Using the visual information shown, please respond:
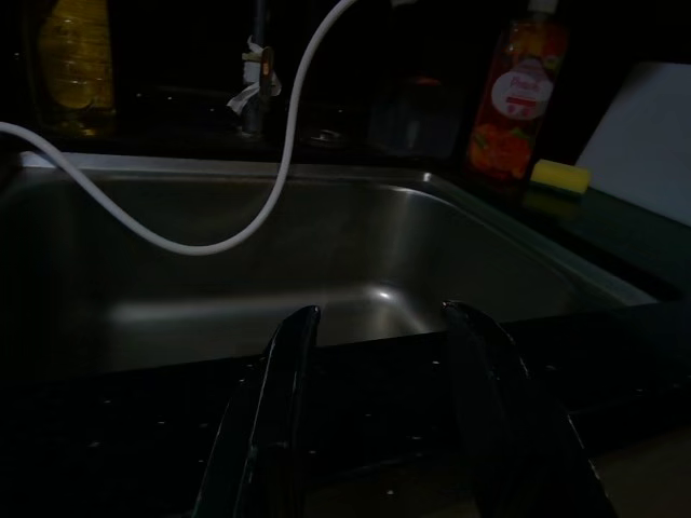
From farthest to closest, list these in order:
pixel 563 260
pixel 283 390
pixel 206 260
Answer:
pixel 206 260 → pixel 563 260 → pixel 283 390

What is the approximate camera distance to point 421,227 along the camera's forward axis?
0.632m

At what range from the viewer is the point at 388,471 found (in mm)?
139

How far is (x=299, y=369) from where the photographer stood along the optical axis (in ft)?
0.261

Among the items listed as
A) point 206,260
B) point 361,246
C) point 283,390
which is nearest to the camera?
point 283,390

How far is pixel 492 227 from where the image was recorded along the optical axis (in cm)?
53.5

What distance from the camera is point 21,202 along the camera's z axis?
41.3cm

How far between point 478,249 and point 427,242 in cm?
9.4

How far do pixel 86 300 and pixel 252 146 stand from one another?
0.274 meters

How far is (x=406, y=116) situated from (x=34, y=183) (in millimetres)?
475

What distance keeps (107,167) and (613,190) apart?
0.694m

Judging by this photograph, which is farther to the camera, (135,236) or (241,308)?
(241,308)

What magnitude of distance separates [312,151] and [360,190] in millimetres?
86

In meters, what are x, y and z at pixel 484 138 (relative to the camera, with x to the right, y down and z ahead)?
(0.199, -0.159, 0.620)

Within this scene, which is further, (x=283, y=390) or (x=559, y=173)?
(x=559, y=173)

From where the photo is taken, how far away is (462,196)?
604 millimetres

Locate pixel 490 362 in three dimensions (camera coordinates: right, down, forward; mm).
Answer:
(28, 21, 82)

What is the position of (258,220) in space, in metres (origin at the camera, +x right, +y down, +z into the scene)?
(-0.109, -0.037, 0.550)

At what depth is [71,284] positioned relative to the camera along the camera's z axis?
0.479 meters

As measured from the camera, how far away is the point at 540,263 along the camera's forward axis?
469 mm

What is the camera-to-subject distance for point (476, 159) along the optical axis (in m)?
0.631

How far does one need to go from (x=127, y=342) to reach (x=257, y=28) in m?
0.412
